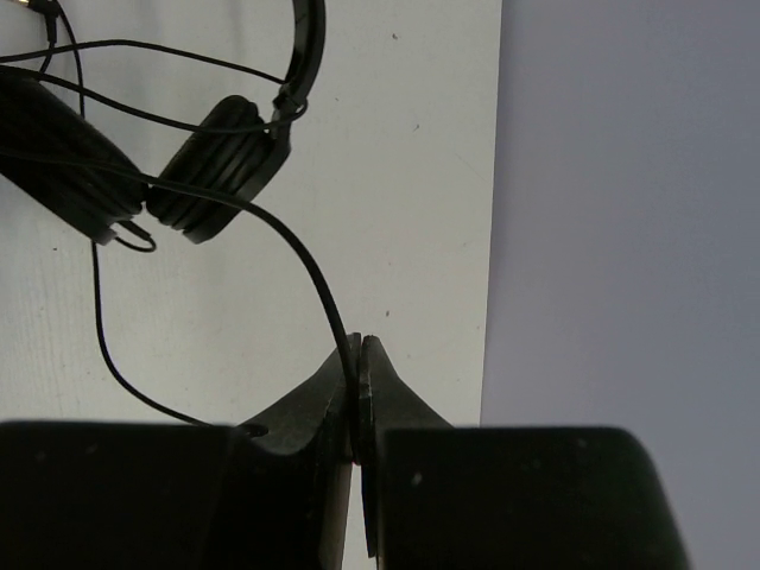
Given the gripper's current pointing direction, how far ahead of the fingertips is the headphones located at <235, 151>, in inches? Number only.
3.7
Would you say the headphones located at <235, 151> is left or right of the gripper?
left
